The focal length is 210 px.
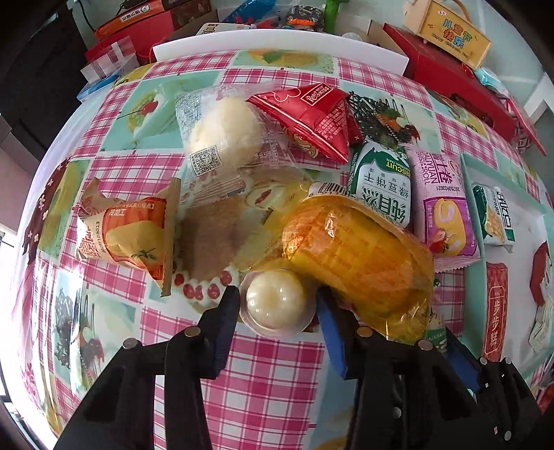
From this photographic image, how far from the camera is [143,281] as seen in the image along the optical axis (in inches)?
4.84

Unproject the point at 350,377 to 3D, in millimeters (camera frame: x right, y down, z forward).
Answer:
(27, 51, 62)

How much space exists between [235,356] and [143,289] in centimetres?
7.5

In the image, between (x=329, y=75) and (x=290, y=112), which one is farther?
(x=329, y=75)

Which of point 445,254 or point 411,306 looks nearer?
point 411,306

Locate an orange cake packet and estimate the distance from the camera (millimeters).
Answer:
[126, 235], 96 millimeters

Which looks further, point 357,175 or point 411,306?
point 357,175

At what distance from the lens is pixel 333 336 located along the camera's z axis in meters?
0.081

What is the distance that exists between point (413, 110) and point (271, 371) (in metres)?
0.275

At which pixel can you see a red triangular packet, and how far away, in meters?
[312, 118], 0.110 meters

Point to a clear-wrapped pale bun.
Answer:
(222, 133)

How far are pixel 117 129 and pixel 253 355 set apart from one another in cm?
25.1

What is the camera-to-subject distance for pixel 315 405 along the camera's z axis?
0.328 feet

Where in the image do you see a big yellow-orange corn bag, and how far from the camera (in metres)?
[357,256], 0.083 metres

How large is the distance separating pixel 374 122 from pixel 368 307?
16.7 centimetres

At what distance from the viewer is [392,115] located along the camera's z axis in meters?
0.165

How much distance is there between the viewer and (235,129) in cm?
11.3

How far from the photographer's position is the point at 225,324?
86 millimetres

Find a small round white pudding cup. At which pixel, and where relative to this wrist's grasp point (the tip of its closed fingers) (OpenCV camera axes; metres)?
(275, 305), offset (0.000, -0.006, -0.043)

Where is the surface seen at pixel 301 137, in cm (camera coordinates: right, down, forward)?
(1.5, -5.9, 11.4)

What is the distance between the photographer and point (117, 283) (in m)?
0.122

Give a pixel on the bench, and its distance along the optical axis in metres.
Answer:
(277,388), 0.104 metres

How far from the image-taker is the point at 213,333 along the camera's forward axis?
77 millimetres
